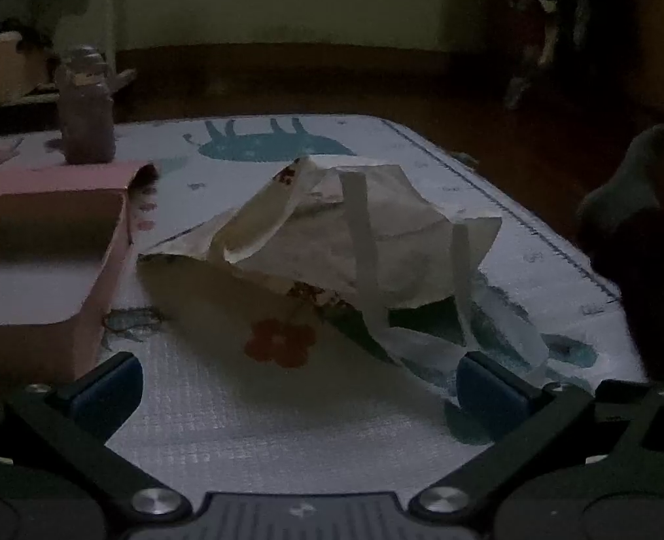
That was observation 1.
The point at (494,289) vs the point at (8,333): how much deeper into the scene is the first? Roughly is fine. About 195 millimeters further away.
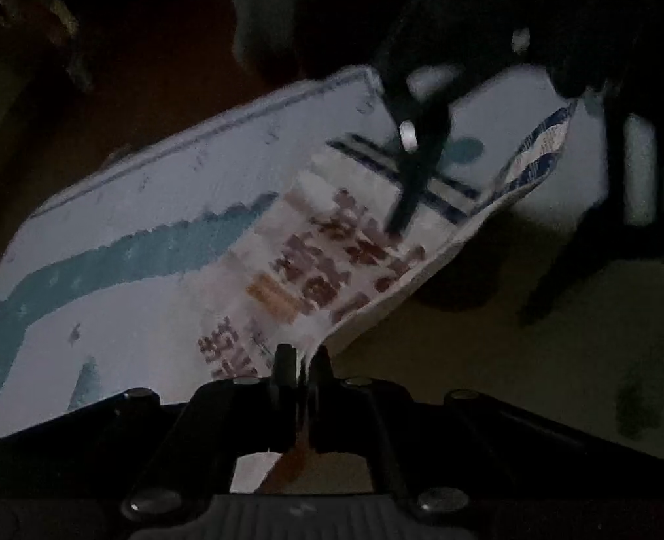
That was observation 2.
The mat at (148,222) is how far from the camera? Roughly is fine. Somewhere near 510 millimeters.
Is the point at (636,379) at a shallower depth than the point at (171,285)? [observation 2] yes
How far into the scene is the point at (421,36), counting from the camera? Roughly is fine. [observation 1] Close to 1677 millimeters.
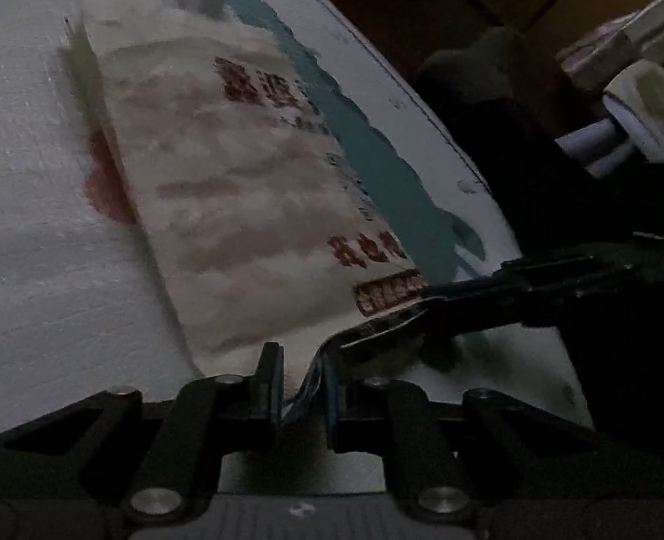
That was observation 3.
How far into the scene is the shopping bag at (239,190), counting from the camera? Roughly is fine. 204 millimeters, roughly.
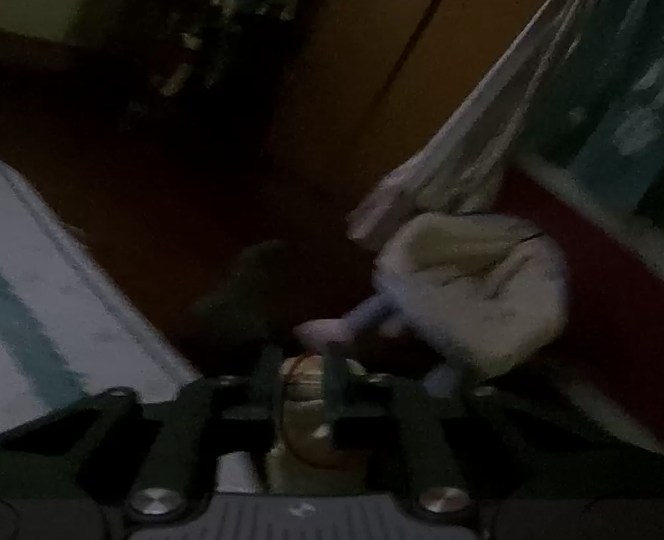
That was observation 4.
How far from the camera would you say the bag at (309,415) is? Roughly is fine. 166 millimeters or so.
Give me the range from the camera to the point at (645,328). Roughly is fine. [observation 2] The camera is 203 millimeters from the point at (645,328).
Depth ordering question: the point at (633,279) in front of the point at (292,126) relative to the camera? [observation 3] yes
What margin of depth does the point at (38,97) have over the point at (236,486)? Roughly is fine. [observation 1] Roughly 705 millimeters.
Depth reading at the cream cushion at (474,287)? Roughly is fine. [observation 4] The camera is 968 millimeters from the cream cushion at (474,287).
